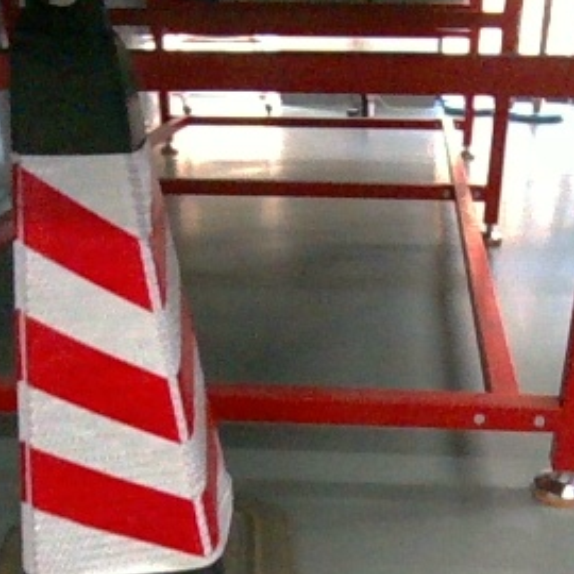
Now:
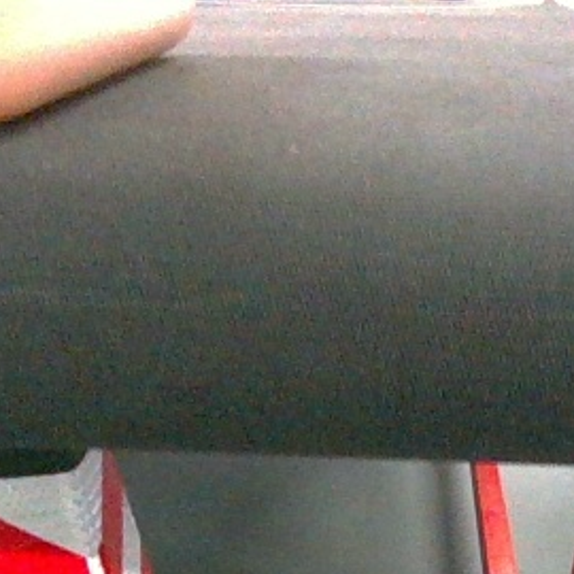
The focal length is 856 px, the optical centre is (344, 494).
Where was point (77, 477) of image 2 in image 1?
[133, 162]
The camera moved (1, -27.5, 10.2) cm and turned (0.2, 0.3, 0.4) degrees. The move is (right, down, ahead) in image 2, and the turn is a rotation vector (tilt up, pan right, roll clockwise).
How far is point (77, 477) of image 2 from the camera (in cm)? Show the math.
Match in image 1: (133, 162)
Lens distortion: small
Without the rotation = (133, 162) rotated by (-0.2, -0.3, -0.4) degrees = (126, 166)
Parallax in y = 166 - 477 = -311 px
Pixels from centre = 166 - 494 = -328 px
Depth = (focal length × move down - pixels from centre × move ahead) / parallax = (856 × (-27.5) - (-328) × 10.2) / (-311) = (-23540 - (-3345.6)) / (-311) = -20194.4 / (-311) = 64.9 cm
